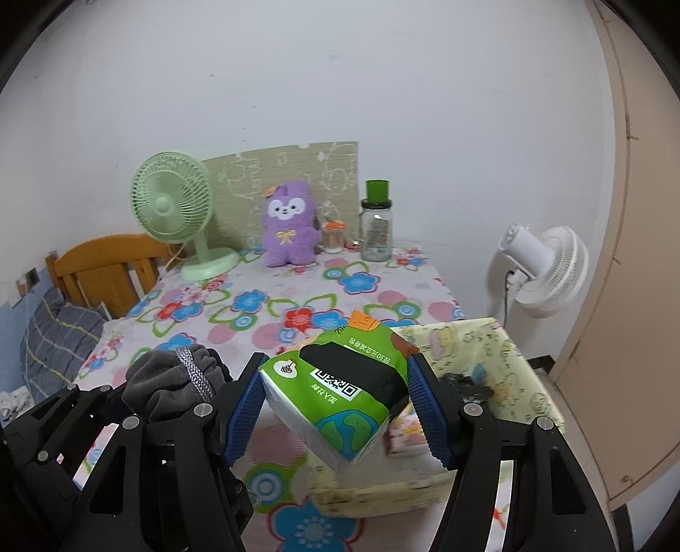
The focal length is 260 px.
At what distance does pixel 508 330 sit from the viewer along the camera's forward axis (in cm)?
91.5

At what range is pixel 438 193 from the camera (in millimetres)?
658

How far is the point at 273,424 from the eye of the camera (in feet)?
0.860

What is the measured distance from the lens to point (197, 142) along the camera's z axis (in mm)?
572

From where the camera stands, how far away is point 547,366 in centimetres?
103.9

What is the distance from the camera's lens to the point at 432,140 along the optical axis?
0.583m

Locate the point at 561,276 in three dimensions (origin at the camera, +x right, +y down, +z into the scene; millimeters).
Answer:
(561, -37, 480)

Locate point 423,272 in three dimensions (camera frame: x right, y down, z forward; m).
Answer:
(0.189, -0.040, 0.553)

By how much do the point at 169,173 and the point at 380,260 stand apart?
508 millimetres

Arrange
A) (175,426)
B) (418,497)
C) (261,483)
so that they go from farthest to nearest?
(261,483)
(418,497)
(175,426)

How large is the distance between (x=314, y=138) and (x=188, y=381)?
64.9 centimetres

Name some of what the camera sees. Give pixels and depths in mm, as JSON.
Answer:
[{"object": "white standing fan", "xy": [544, 272], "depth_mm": 550}]

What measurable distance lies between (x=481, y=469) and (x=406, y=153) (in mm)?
707

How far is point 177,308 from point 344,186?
20.02 inches

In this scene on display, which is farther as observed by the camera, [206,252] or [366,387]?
[206,252]

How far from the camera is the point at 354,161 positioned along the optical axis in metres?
0.623

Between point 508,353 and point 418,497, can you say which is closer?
point 418,497

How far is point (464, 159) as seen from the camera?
0.603 meters
